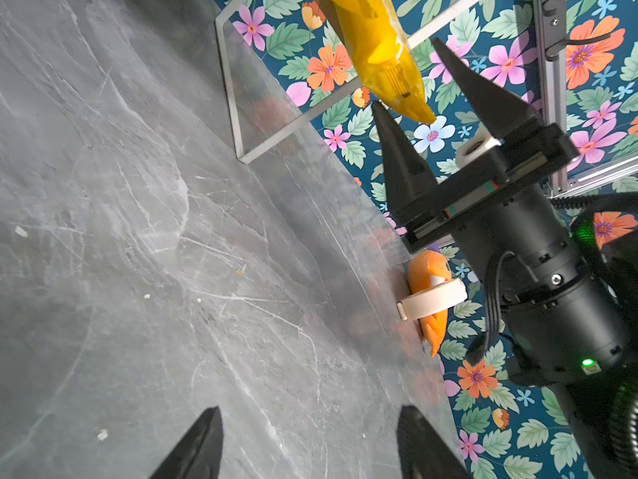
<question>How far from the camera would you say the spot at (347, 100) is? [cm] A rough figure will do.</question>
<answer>60 cm</answer>
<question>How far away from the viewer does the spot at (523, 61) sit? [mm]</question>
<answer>567 mm</answer>
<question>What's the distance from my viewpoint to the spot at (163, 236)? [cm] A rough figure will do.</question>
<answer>22 cm</answer>
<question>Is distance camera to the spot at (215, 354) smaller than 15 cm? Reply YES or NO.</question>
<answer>NO</answer>
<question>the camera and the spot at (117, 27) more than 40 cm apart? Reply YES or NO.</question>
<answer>NO</answer>
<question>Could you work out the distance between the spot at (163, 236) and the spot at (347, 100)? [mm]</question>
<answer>476 mm</answer>
